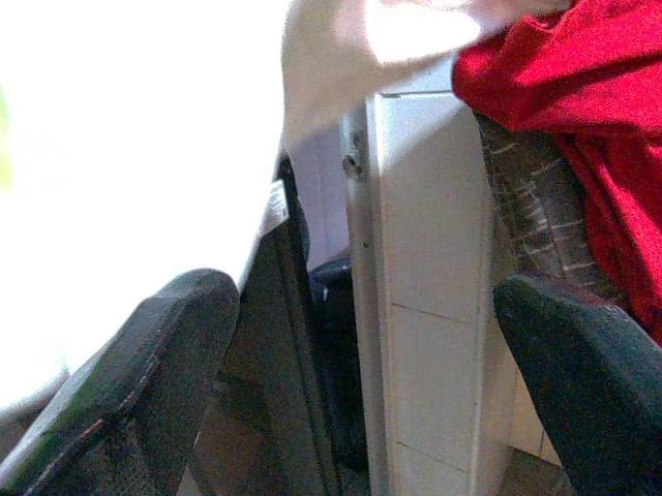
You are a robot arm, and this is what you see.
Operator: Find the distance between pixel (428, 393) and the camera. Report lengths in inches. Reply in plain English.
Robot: Pixel (428, 393) appears at a camera distance of 22.2 in.
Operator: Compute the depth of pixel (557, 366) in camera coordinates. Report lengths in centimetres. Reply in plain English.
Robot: Pixel (557, 366) sits 7.6 cm from the camera.
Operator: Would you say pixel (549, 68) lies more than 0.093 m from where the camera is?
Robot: Yep
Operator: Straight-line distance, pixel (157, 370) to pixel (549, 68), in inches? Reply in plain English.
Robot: The estimated distance from pixel (549, 68) to pixel (157, 370) is 8.7 in.
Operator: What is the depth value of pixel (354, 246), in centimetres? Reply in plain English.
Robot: From the viewpoint of this photo, pixel (354, 246) is 53.4 cm away.
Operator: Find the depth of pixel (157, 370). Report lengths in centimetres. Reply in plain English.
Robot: From where the picture was taken, pixel (157, 370) is about 6.4 cm away.
